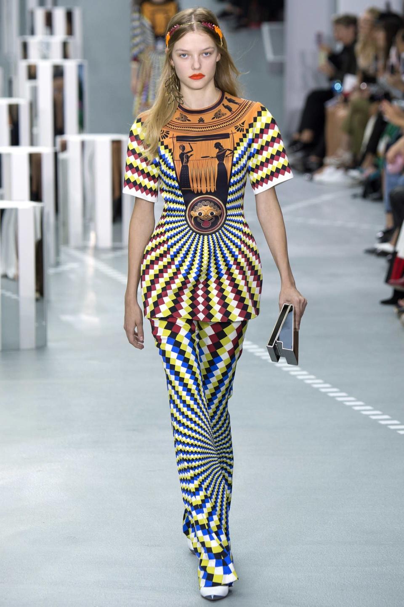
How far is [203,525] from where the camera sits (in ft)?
15.8

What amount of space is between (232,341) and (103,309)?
640 centimetres

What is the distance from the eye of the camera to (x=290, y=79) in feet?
99.0

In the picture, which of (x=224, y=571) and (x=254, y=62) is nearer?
(x=224, y=571)

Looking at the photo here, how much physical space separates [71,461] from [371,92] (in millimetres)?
15621

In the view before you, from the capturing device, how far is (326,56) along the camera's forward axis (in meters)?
25.8

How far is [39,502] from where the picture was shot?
5977 millimetres

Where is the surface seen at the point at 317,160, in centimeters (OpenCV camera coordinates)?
(133, -164, 2531)

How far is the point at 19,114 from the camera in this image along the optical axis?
1661 centimetres

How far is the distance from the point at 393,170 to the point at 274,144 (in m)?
9.95

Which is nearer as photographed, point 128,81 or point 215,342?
point 215,342

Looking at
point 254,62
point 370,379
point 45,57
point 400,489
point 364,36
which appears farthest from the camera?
point 254,62

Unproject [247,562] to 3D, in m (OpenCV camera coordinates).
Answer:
(0.11, 0.61, 5.21)

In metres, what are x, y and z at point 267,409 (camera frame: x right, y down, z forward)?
(0.23, 0.37, 7.79)

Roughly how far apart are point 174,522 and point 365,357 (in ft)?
12.2

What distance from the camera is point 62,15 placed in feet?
102

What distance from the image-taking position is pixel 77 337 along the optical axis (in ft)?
33.0

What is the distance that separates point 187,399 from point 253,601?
0.46 meters

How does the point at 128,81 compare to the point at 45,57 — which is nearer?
the point at 45,57

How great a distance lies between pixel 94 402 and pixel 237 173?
127 inches

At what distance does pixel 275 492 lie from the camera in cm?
612

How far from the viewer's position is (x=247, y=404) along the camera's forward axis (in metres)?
7.94

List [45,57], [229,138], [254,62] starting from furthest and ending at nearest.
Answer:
[254,62] → [45,57] → [229,138]
